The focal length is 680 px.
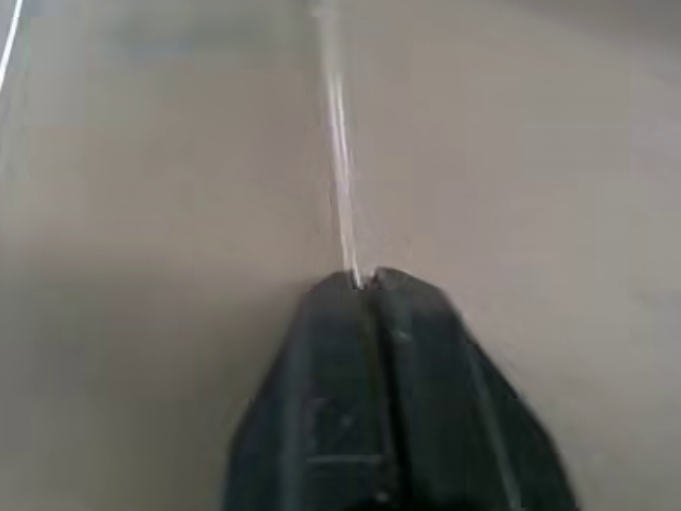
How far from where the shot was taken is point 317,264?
0.103m

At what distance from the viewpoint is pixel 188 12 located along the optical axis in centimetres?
12.7

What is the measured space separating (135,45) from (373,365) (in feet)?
0.276

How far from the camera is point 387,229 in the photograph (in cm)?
10.5

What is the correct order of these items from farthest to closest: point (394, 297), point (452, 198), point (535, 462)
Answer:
point (452, 198) → point (394, 297) → point (535, 462)

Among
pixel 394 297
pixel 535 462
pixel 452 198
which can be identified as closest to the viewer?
pixel 535 462

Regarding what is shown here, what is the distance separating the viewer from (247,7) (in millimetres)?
128

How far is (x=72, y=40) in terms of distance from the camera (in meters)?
0.122

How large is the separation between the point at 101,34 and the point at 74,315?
58 millimetres

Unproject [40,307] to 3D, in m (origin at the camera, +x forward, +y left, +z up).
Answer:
(0.096, 0.044, -0.008)

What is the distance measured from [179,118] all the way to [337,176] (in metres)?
0.029

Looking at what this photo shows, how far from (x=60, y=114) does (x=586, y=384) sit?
0.095 metres

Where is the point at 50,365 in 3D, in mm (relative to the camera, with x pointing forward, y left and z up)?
(91, 41, -15)

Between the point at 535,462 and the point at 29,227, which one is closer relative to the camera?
the point at 535,462

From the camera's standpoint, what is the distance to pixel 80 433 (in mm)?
87

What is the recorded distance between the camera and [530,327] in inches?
3.95

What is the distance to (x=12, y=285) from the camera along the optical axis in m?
0.097

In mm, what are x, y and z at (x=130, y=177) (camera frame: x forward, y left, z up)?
(108, 34, 13)

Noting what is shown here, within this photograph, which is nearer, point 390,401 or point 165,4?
point 390,401

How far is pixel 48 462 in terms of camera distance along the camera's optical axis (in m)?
0.084

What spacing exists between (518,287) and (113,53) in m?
0.083

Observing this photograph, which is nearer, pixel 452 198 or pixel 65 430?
pixel 65 430

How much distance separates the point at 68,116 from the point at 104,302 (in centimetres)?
3.7
